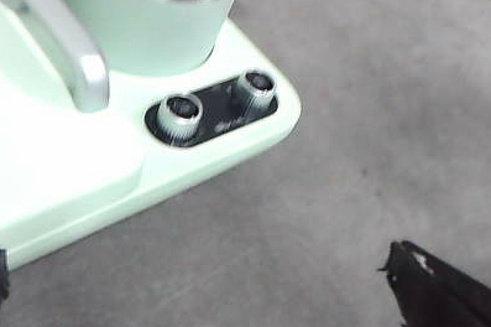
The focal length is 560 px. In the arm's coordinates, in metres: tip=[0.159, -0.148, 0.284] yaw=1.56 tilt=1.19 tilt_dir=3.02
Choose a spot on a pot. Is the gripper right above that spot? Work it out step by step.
Pot: pixel (142, 3)
Going straight down, the gripper lands: below the picture
Gap right in the picture ≈ -0.013 m
Gap up in the picture ≈ 0.294 m
Picture right, in the arm's axes = (cos(yaw), sin(yaw)) = (cos(1.56), sin(1.56)) = (0.011, 1.000)
Picture up, in the arm's axes = (-sin(yaw), cos(yaw)) = (-1.000, 0.011)
Move = gap right * picture right + gap up * picture up = -0.013 * (0.011, 1.000) + 0.294 * (-1.000, 0.011) = (-0.294, -0.010) m
Goal = tip + move = (0.159, -0.148) + (-0.294, -0.010) = (-0.135, -0.158) m
Distance to move = sqrt((-0.294)^2 + (-0.010)^2) = 0.294 m
Lined up (within 0.02 m)? 0.294 >= 0.02, so no
